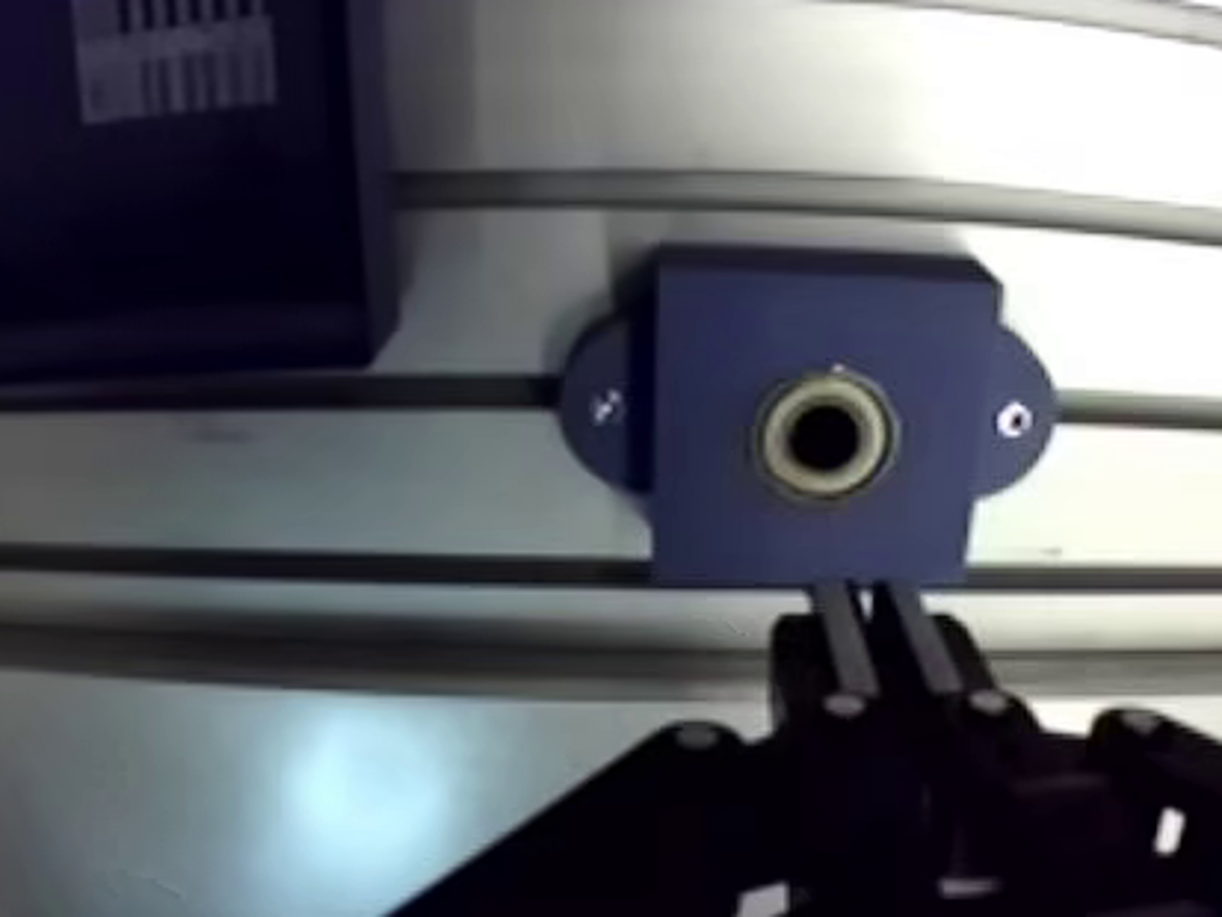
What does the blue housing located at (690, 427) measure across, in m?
Looks like 0.078 m.
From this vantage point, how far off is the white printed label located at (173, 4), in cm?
It's roughly 21.8 cm from the lens.
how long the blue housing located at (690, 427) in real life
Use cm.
Roughly 11.9 cm at its longest.
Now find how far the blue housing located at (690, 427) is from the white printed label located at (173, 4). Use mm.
The distance is about 153 mm.
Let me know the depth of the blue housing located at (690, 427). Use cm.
Close to 24.9 cm.
